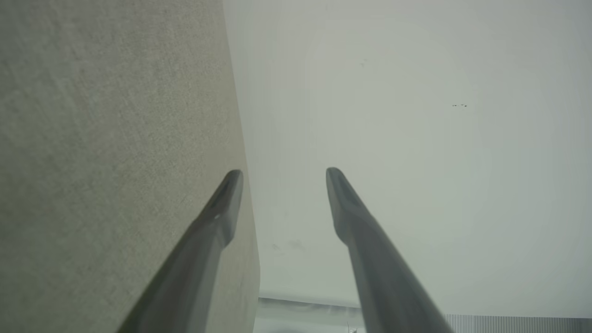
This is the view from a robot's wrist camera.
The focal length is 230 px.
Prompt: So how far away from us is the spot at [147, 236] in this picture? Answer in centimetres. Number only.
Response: 16.8

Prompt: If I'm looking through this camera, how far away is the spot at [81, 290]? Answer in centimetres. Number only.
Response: 12.0

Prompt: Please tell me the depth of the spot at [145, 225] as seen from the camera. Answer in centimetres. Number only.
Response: 16.5

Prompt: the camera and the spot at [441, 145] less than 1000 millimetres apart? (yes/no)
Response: yes

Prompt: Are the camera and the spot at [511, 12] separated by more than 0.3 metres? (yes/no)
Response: yes

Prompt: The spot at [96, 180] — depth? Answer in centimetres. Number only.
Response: 12.6

